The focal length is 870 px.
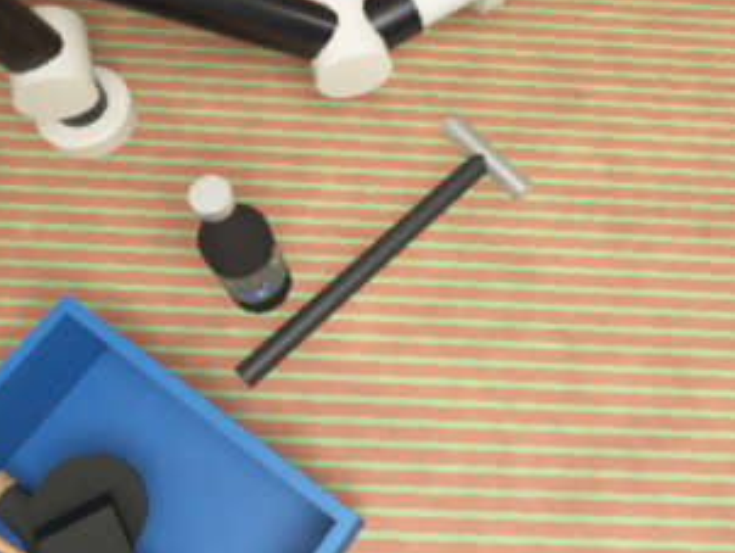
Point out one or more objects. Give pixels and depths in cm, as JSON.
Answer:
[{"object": "hammer", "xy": [390, 244], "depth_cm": 85.4}]

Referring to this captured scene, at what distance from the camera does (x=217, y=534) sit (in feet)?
2.660

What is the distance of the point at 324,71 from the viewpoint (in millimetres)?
764

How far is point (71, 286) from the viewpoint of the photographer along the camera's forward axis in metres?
0.886

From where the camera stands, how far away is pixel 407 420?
831 millimetres

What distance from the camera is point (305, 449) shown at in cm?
82.9

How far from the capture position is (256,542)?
807 millimetres

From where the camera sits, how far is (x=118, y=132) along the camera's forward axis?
904 millimetres

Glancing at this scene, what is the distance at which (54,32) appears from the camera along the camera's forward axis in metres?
0.792
